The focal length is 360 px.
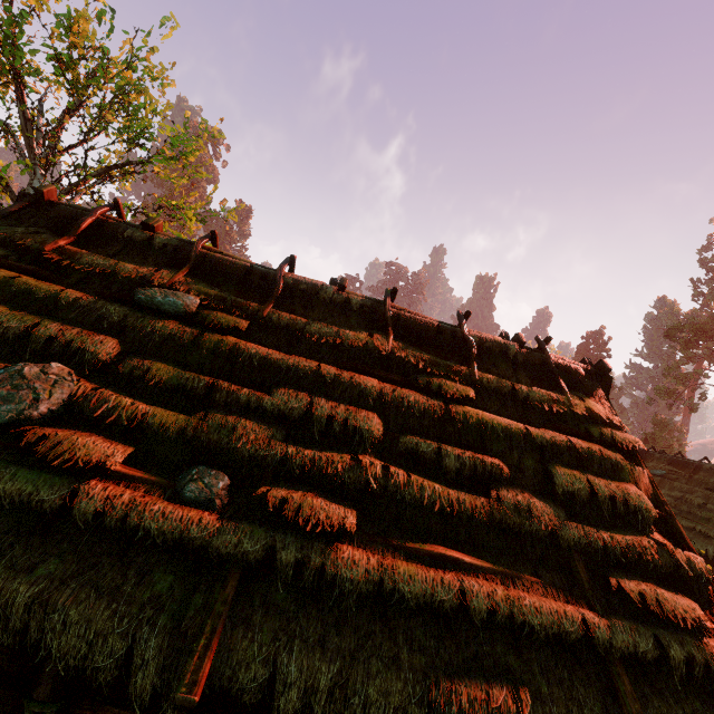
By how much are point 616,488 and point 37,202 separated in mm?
11574

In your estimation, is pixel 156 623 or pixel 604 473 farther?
pixel 604 473

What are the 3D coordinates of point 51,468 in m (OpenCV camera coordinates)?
(-3.11, 1.13, 3.64)

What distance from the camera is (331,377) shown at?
18.1 feet

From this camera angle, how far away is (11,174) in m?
73.7

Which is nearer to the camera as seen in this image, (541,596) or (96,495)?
(96,495)

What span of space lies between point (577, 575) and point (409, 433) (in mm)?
2641

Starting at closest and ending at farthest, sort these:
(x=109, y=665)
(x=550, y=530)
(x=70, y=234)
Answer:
(x=109, y=665) → (x=550, y=530) → (x=70, y=234)

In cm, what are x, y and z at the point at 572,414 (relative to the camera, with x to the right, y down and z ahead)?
(407, 108, 672)

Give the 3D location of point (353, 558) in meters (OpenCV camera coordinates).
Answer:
(-0.04, 2.08, 3.68)

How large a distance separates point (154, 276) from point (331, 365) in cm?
343

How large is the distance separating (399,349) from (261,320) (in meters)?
2.53

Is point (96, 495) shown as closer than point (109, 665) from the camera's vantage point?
No

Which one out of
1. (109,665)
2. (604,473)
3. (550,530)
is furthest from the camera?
(604,473)

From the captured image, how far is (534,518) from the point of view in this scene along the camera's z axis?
467 centimetres

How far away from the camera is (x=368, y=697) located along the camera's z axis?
3.09 m

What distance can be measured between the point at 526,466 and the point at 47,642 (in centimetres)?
580

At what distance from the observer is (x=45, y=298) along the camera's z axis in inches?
206

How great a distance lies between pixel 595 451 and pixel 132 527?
658 cm

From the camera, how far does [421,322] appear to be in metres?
7.34

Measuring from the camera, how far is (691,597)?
464 cm

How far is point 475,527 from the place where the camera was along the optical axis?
14.8 ft

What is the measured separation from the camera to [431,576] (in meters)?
3.77
